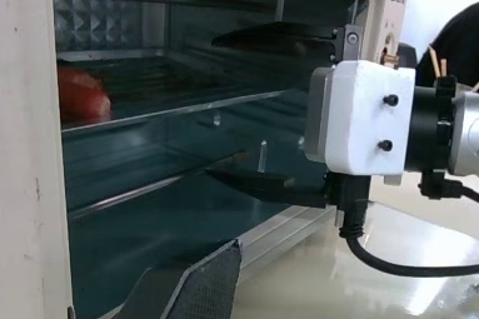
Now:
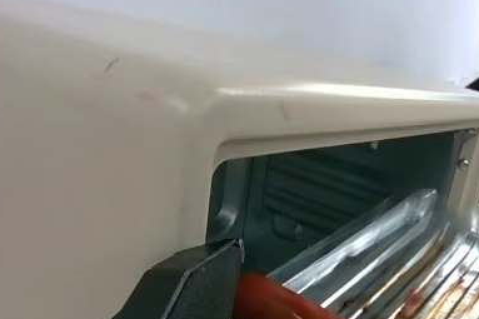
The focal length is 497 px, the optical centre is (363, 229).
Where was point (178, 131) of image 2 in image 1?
out of view
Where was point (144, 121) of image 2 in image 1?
out of view
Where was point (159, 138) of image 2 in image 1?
out of view
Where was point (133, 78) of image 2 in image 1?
out of view
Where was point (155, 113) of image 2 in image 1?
out of view
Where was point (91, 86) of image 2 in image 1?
out of view
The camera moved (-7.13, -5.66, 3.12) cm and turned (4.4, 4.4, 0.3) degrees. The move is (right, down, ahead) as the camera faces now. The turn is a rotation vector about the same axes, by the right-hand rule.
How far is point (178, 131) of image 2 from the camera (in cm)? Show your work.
In image 1: out of view, so can't triangulate
Estimated depth ≈ 10.4 cm
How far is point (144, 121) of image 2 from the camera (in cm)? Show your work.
In image 1: out of view, so can't triangulate
Estimated depth ≈ 10.5 cm
